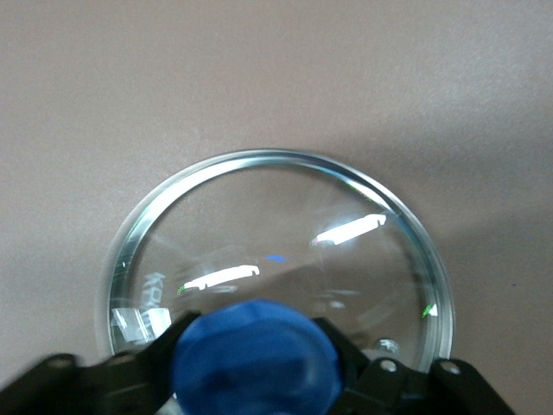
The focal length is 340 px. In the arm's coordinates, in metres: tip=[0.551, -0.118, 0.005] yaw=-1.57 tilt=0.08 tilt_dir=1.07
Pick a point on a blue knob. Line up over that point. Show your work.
Blue knob: pixel (256, 360)
Where the gripper would land: (258, 337)
Offset right in the picture ≈ 0.006 m
Offset up in the picture ≈ 0.012 m, ignoring height (the point only appears below the landing spot because of the viewpoint)
Picture right, in the arm's axes = (cos(yaw), sin(yaw)) = (cos(-1.57), sin(-1.57)) = (0.001, -1.000)
Picture up, in the arm's axes = (-sin(yaw), cos(yaw)) = (1.000, 0.001)
Move = offset right × picture right + offset up × picture up = 0.006 × (0.001, -1.000) + 0.012 × (1.000, 0.001) = (0.012, -0.006) m
Target = tip + move = (0.551, -0.118) + (0.012, -0.006) = (0.563, -0.124) m
Length of the move = √(0.012² + (-0.006)²) = 0.013 m
Already lined up (within 0.02 m)? 0.013 < 0.02, so yes
